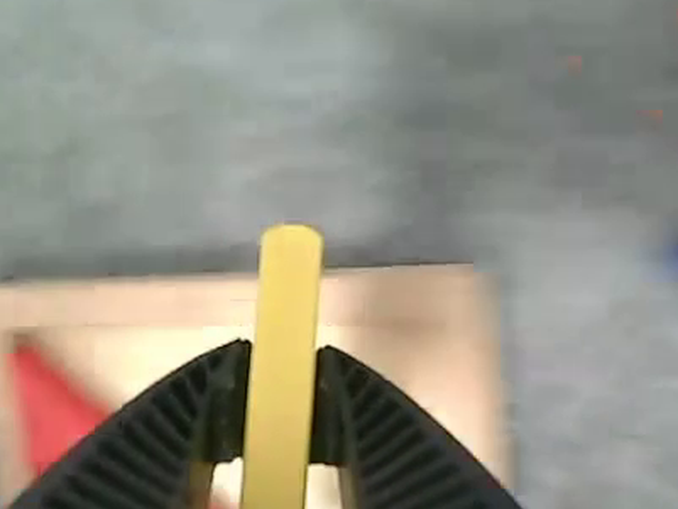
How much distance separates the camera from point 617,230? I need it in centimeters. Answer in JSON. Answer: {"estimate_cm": 15.9}
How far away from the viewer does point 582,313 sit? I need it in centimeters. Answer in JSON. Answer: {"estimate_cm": 16.2}
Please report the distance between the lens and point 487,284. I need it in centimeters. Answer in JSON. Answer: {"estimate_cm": 16.5}
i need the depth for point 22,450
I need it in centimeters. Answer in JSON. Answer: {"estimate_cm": 19.5}
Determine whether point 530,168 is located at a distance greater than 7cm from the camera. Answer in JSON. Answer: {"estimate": true}
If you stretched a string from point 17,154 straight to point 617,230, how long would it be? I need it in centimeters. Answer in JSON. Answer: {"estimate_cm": 13.7}
